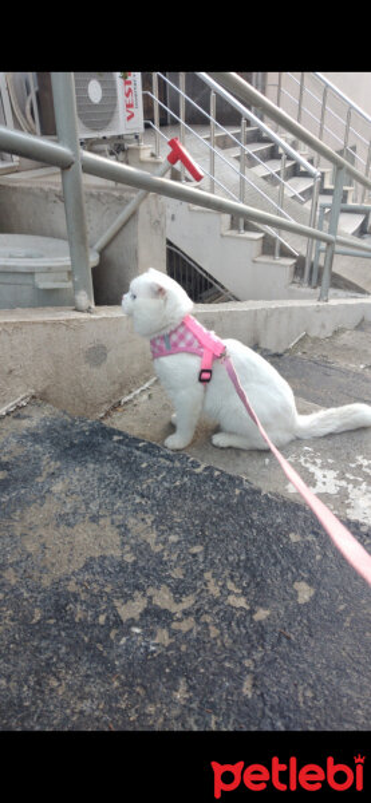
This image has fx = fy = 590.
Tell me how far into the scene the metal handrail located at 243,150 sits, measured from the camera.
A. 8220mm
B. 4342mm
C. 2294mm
B.

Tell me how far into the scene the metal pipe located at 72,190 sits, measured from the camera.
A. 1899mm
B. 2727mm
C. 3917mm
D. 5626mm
A.

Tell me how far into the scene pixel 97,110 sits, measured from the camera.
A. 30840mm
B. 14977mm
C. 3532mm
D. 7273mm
C.

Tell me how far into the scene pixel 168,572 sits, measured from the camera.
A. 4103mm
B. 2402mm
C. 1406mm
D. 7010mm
C.

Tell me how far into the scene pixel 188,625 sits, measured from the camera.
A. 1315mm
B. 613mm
A.

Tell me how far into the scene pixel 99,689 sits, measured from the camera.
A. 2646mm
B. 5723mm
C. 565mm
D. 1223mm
D.

